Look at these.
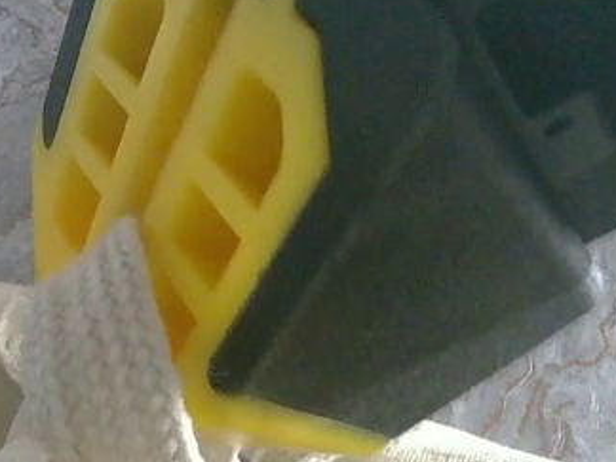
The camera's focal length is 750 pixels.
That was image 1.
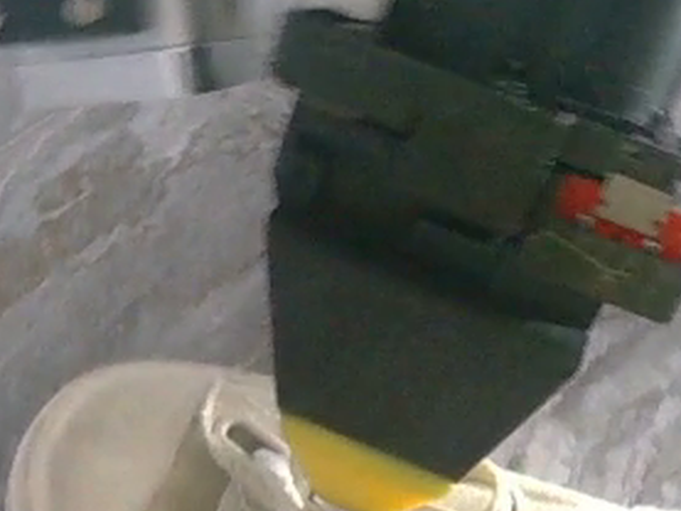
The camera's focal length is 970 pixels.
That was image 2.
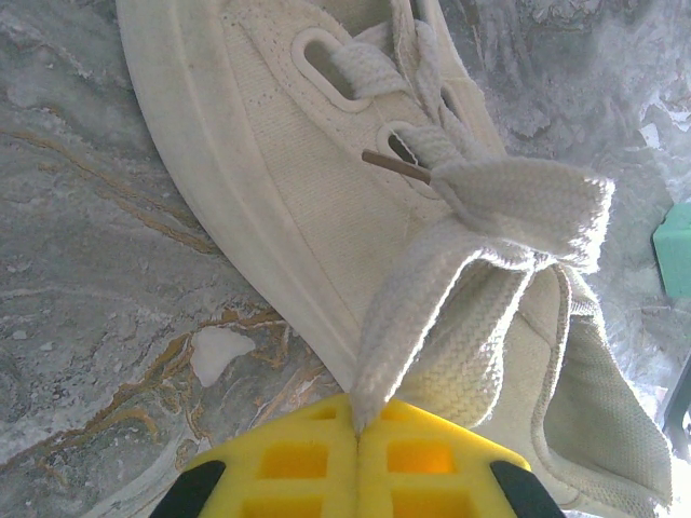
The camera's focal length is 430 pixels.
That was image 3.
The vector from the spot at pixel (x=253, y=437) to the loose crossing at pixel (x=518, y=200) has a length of 2.6 in.
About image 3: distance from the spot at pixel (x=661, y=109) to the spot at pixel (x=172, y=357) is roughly 16.0 in
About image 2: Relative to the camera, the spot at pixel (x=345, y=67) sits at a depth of 5.3 in.
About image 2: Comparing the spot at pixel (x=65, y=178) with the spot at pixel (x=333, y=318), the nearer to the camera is the spot at pixel (x=333, y=318).
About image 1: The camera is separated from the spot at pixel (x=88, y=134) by 3.6 in.
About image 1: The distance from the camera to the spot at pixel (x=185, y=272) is 3.0 in.
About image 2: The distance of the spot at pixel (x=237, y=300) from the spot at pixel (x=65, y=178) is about 3.7 in.
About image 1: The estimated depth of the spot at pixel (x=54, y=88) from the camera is 3.8 in.
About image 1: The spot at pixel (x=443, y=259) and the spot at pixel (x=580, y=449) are 7.7 in apart.
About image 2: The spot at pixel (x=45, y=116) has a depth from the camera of 15.9 in.
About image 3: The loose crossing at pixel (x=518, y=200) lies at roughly 3.3 in from the camera.
